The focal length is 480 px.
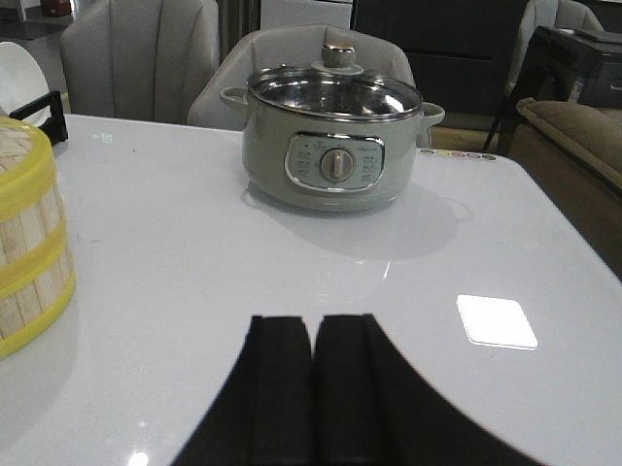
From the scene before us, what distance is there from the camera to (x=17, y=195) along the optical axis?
0.363 meters

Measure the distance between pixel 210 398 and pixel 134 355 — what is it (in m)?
0.079

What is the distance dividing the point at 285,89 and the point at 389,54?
0.412m

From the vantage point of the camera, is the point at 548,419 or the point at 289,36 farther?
the point at 289,36

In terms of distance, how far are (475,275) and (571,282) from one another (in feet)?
0.373

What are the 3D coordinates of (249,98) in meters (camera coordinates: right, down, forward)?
(-0.075, -0.157, 0.609)

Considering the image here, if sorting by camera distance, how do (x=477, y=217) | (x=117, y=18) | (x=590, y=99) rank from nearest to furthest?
1. (x=477, y=217)
2. (x=117, y=18)
3. (x=590, y=99)

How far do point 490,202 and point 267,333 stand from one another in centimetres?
67.6

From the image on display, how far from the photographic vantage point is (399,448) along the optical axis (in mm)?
73

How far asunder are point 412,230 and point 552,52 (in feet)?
5.426

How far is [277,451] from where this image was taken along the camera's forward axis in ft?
0.250

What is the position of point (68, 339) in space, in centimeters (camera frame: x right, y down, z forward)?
(-20.4, 10.0, 41.1)

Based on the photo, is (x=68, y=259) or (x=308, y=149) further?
(x=308, y=149)

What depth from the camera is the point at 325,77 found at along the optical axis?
0.630 metres

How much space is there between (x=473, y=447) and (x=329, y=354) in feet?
0.124

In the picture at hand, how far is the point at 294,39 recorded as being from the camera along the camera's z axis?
996 millimetres

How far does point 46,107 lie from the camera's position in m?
0.718

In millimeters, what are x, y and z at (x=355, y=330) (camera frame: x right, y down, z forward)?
(11, 25, 110)

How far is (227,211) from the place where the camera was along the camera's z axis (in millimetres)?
624

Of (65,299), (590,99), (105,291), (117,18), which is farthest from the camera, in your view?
(590,99)

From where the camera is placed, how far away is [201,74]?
1.352 metres

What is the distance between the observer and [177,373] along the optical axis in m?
0.391

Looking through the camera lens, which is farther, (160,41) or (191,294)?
(160,41)
